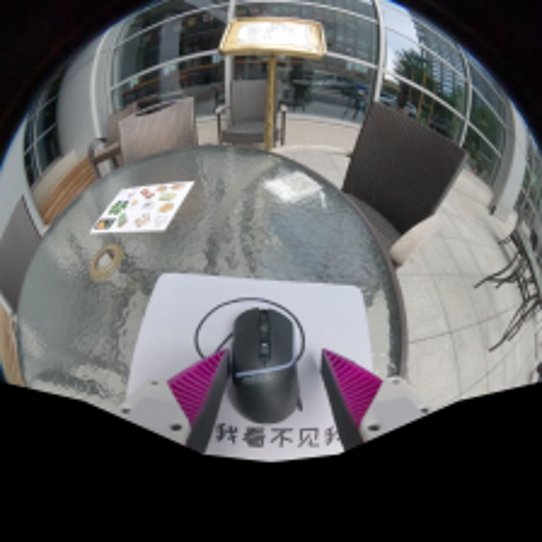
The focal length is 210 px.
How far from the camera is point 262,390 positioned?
15.0 cm

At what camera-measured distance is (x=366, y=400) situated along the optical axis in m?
0.083

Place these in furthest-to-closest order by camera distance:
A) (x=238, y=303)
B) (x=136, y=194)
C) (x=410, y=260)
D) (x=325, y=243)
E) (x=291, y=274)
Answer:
(x=410, y=260) > (x=136, y=194) > (x=325, y=243) > (x=291, y=274) > (x=238, y=303)

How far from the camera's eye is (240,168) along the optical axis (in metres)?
0.440

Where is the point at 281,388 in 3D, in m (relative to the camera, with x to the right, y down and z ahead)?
(0.008, 0.096, 0.154)

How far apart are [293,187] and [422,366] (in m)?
1.170

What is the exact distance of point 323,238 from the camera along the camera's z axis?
12.24 inches

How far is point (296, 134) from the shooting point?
86.31 inches

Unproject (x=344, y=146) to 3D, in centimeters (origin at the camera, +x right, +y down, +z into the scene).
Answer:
(94.7, -160.1, 227.6)

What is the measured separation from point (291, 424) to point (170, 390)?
5.21 inches

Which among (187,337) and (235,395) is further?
(187,337)

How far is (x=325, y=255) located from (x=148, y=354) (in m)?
0.262

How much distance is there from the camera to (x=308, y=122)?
2.094 m

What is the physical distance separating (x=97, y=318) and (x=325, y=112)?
9.803 ft

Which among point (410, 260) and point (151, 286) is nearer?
point (151, 286)

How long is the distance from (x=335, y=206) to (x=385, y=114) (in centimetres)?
75.3

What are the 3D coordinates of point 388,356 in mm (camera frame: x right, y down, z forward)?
(134, 100, 201)

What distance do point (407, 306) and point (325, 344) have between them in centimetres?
119.0

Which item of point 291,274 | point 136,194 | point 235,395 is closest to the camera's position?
point 235,395

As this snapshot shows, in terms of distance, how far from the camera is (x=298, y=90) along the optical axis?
1892mm

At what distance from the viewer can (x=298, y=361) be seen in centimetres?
20.3

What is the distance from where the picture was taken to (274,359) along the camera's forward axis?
0.167 meters

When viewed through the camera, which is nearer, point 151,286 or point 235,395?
point 235,395
